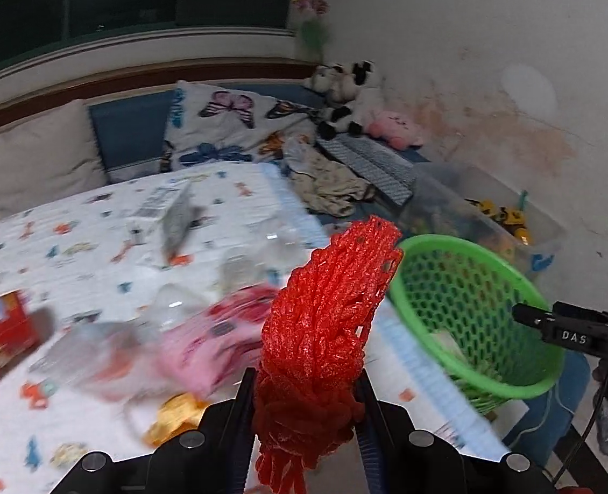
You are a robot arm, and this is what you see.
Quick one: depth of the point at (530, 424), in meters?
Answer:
Its depth is about 0.524 meters.
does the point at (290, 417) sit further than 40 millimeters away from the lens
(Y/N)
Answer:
Y
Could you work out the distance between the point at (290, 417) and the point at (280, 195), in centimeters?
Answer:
roughly 45.5 centimeters
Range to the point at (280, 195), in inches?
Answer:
Close to 20.7 inches.
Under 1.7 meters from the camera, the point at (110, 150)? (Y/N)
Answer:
Y
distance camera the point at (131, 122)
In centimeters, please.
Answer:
Somewhere near 105.7 centimeters.
